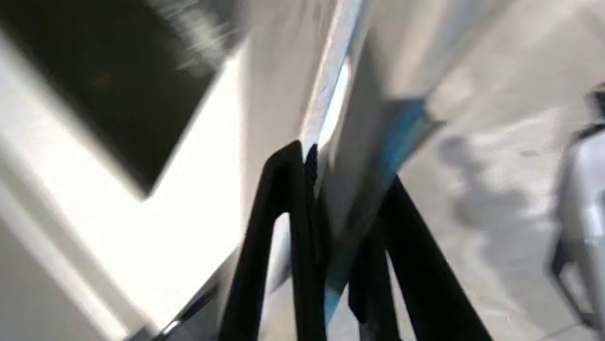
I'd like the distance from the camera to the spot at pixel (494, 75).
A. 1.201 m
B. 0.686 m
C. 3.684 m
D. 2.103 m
A. 1.201 m
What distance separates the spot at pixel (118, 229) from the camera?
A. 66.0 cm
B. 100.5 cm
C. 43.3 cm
A. 66.0 cm
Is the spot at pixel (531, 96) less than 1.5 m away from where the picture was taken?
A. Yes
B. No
A. Yes
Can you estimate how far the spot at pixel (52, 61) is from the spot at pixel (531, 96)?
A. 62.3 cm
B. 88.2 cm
B. 88.2 cm
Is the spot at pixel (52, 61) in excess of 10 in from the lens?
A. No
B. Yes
B. Yes
